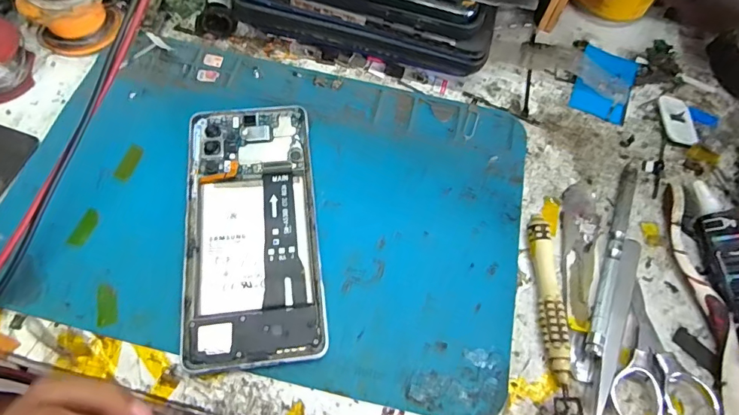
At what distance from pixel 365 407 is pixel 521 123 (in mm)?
208

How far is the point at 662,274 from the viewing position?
0.268 metres

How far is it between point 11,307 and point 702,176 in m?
0.424

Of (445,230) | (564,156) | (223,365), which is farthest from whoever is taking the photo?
(564,156)

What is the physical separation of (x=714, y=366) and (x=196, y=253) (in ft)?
0.947

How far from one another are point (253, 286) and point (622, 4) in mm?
327

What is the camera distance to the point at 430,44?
0.285 m

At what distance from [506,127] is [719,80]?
174 mm

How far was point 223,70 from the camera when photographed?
31.2cm

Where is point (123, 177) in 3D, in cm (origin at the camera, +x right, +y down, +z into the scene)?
(-15.1, -1.8, 27.5)

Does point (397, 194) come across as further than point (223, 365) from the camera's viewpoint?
Yes

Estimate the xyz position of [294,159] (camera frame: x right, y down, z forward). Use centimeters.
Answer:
(-4.6, -3.0, 27.7)

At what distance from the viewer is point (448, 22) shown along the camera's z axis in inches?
10.65

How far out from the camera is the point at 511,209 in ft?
0.916

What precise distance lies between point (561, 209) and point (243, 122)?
208 mm

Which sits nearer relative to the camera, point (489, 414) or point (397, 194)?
point (489, 414)

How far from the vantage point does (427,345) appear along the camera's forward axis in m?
0.242

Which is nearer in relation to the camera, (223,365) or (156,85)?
(223,365)

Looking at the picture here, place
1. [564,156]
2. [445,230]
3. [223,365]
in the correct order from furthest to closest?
1. [564,156]
2. [445,230]
3. [223,365]

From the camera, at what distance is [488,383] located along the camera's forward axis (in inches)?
9.19

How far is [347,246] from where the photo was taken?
10.34 inches

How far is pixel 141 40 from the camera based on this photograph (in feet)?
1.048

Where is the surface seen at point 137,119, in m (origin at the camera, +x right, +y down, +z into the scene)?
(-0.150, -0.057, 0.291)
